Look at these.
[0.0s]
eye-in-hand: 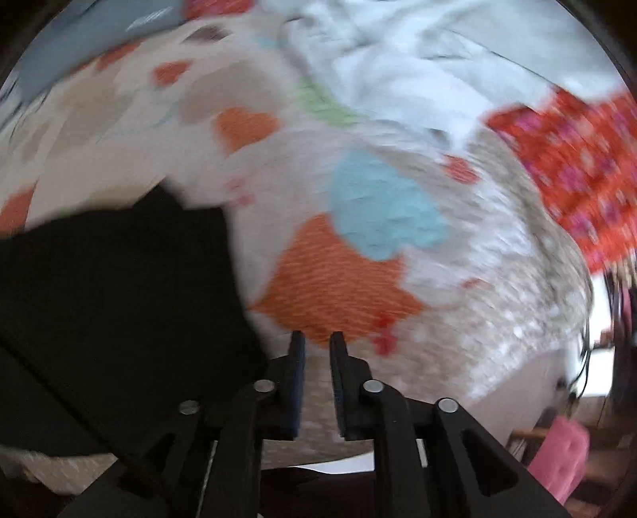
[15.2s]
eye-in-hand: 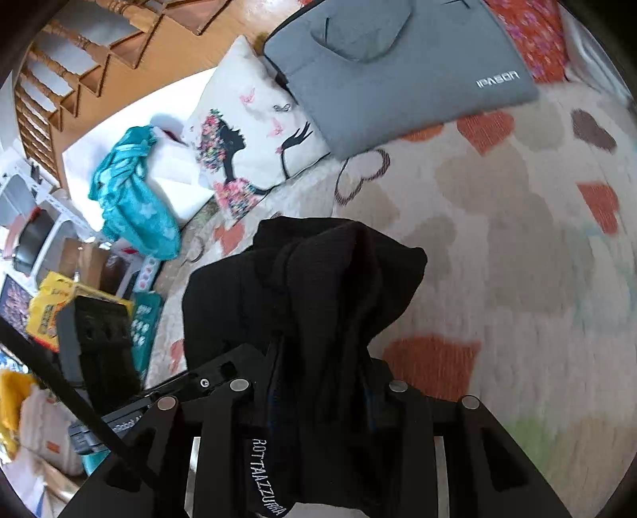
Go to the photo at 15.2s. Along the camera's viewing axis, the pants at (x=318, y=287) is 4.6 inches out.
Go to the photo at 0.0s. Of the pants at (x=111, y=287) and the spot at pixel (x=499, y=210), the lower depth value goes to the pants at (x=111, y=287).
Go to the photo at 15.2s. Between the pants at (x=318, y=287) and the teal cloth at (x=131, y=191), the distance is 31.0 inches.
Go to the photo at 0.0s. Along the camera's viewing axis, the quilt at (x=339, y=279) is 5.9 inches out.
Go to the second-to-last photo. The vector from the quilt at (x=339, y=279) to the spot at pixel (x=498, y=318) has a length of 5.5 inches.
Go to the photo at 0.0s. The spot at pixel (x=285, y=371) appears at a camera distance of 3.4 inches.
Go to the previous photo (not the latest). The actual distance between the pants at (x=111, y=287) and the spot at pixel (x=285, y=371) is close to 5.1 inches.
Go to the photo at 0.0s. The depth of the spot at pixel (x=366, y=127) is 7.5 inches.
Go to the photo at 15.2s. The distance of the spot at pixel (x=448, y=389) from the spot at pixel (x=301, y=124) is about 18.3 inches.
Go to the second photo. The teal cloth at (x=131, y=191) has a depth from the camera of 22.7 inches.
